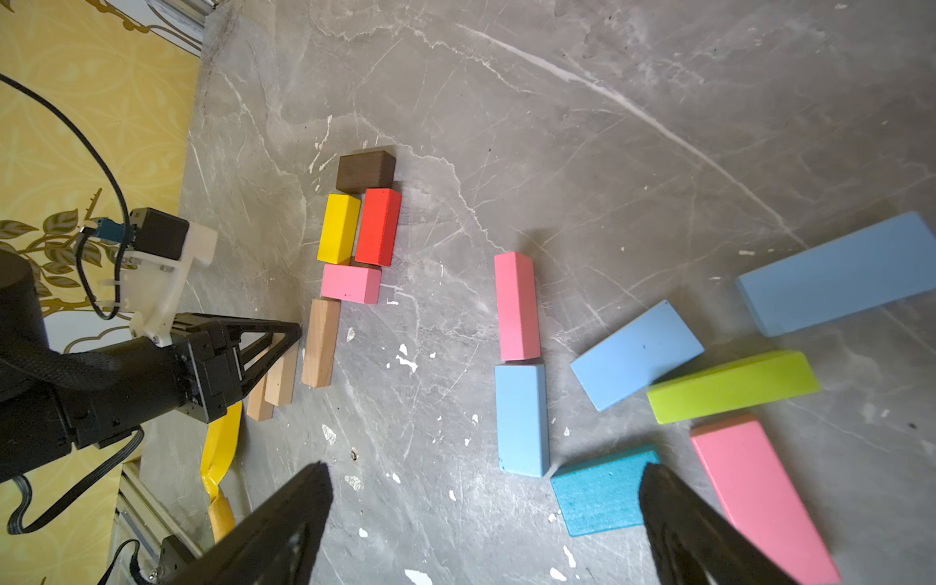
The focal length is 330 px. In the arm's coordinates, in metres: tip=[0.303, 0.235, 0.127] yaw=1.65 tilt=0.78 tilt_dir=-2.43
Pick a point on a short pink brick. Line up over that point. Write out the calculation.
Short pink brick: at (351, 284)
Spot straight below the gripper: (581, 411)
Offset right in the image ~ -0.187 m
Offset up in the image ~ 0.082 m
Image right, in the arm's axes = (cos(yaw), sin(yaw)) = (cos(1.65), sin(1.65)) = (-0.079, 0.997)
Image up, in the arm's axes = (-sin(yaw), cos(yaw)) = (-0.997, -0.079)
Move = offset right * image right + offset up * image up = -0.187 * (-0.079, 0.997) + 0.082 * (-0.997, -0.079) = (-0.067, -0.193) m
Target = tip + move = (0.303, 0.235) + (-0.067, -0.193) = (0.236, 0.042) m
Length of the move = sqrt((-0.067)**2 + (-0.193)**2) = 0.204 m
Lined up to begin with (within 0.02 m)? 0.204 >= 0.02, so no
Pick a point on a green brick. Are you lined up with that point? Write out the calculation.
Green brick: at (729, 388)
Spot straight below the gripper: (581, 411)
Offset right in the image ~ 0.070 m
Offset up in the image ~ 0.020 m
Image right, in the arm's axes = (cos(yaw), sin(yaw)) = (cos(1.65), sin(1.65)) = (-0.079, 0.997)
Image up, in the arm's axes = (-sin(yaw), cos(yaw)) = (-0.997, -0.079)
Move = offset right * image right + offset up * image up = 0.070 * (-0.079, 0.997) + 0.020 * (-0.997, -0.079) = (-0.025, 0.068) m
Target = tip + move = (0.303, 0.235) + (-0.025, 0.068) = (0.278, 0.303) m
Length of the move = sqrt((-0.025)**2 + 0.068**2) = 0.072 m
Lined up (within 0.02 m)? 0.072 >= 0.02, so no
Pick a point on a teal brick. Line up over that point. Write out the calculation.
Teal brick: at (601, 499)
Spot straight below the gripper: (581, 411)
Offset right in the image ~ 0.013 m
Offset up in the image ~ -0.039 m
Image right, in the arm's axes = (cos(yaw), sin(yaw)) = (cos(1.65), sin(1.65)) = (-0.079, 0.997)
Image up, in the arm's axes = (-sin(yaw), cos(yaw)) = (-0.997, -0.079)
Move = offset right * image right + offset up * image up = 0.013 * (-0.079, 0.997) + (-0.039) * (-0.997, -0.079) = (0.038, 0.016) m
Target = tip + move = (0.303, 0.235) + (0.038, 0.016) = (0.341, 0.251) m
Length of the move = sqrt(0.038**2 + 0.016**2) = 0.041 m
Lined up to begin with (within 0.02 m)? 0.041 >= 0.02, so no
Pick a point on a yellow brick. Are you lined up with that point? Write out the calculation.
Yellow brick: at (339, 228)
Spot straight below the gripper: (581, 411)
Offset right in the image ~ -0.207 m
Offset up in the image ~ 0.133 m
Image right, in the arm's axes = (cos(yaw), sin(yaw)) = (cos(1.65), sin(1.65)) = (-0.079, 0.997)
Image up, in the arm's axes = (-sin(yaw), cos(yaw)) = (-0.997, -0.079)
Move = offset right * image right + offset up * image up = -0.207 * (-0.079, 0.997) + 0.133 * (-0.997, -0.079) = (-0.116, -0.217) m
Target = tip + move = (0.303, 0.235) + (-0.116, -0.217) = (0.187, 0.018) m
Length of the move = sqrt((-0.116)**2 + (-0.217)**2) = 0.246 m
Lined up (within 0.02 m)? 0.246 >= 0.02, so no
